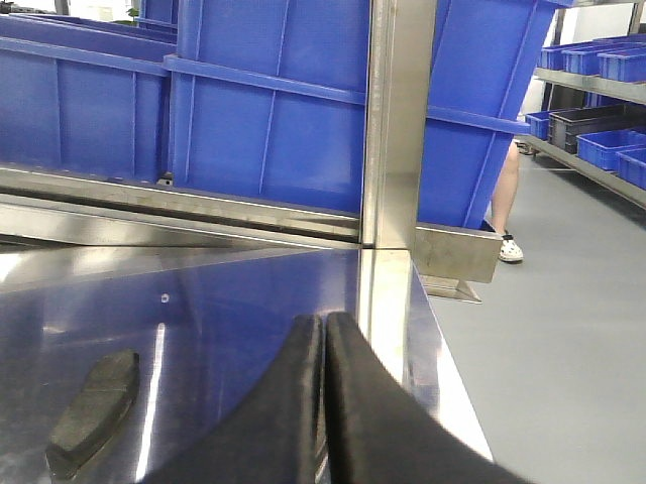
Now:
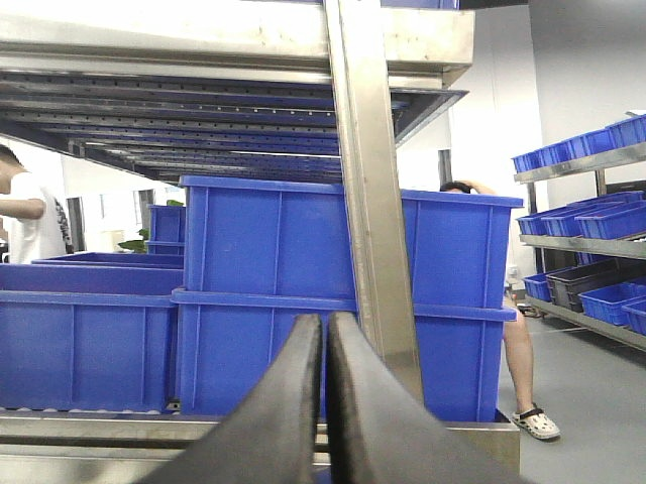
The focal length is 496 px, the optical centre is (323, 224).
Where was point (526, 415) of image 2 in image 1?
hidden
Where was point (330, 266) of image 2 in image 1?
[342, 50]
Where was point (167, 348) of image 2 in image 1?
[158, 120]
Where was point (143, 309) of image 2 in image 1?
[133, 73]
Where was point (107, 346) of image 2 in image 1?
[95, 109]
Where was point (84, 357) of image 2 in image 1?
[70, 118]
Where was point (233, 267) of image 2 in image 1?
[233, 37]
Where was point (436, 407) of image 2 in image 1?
[426, 213]
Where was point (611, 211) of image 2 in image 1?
[637, 51]
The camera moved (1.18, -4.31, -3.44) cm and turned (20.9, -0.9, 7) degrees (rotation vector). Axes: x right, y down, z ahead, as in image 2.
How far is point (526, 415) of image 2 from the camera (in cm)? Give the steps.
Same point in image 1: hidden, so can't triangulate
Estimated depth ≈ 238.4 cm
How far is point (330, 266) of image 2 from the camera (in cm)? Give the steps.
Same point in image 1: (342, 50)
Lens distortion: small
Without the rotation = (342, 50) rotated by (-20.9, 0.9, -7) degrees = (339, 236)
Parallax in y = 236 − 266 = -30 px
Pixels from centre = 236 − 224 = 12 px
Depth = (focal length × move down − pixels from centre × move ahead) / parallax = (496 × (-4.31) − 12 × (-3.44)) / (-30) = (-2137.76 − (-41.28)) / (-30) = -2096.48 / (-30) = 69.9 cm
